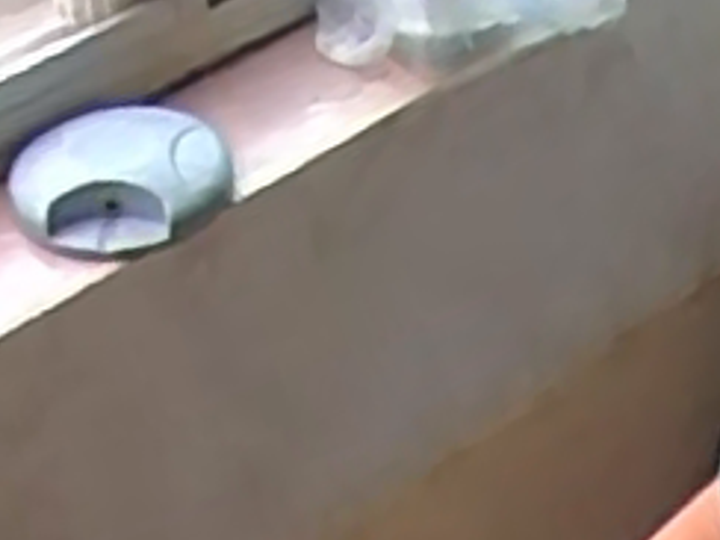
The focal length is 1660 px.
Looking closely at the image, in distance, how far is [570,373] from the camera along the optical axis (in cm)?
123.7

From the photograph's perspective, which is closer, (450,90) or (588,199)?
(450,90)

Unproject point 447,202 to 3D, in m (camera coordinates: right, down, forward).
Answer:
(0.054, -0.042, 1.054)

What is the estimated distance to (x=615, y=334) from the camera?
1.260m

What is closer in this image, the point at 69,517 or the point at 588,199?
the point at 69,517

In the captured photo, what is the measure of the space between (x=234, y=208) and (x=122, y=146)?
0.069 metres

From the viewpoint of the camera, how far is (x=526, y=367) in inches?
47.04

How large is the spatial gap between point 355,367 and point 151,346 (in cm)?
19.5

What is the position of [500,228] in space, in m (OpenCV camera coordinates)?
(0.092, -0.027, 1.105)

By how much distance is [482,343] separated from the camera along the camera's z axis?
114.9 cm

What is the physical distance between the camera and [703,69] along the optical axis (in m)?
1.190

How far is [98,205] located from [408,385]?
306 millimetres

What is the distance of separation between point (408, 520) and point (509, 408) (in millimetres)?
111

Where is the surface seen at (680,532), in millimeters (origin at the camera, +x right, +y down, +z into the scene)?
(97, 80, 507)

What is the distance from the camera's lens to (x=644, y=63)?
1131 millimetres

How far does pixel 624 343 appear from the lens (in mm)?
1276

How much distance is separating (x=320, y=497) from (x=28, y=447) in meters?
0.274

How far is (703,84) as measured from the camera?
3.933 ft

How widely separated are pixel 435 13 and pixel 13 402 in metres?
0.330

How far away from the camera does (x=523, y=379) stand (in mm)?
1199

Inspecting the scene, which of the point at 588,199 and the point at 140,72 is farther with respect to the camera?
the point at 588,199
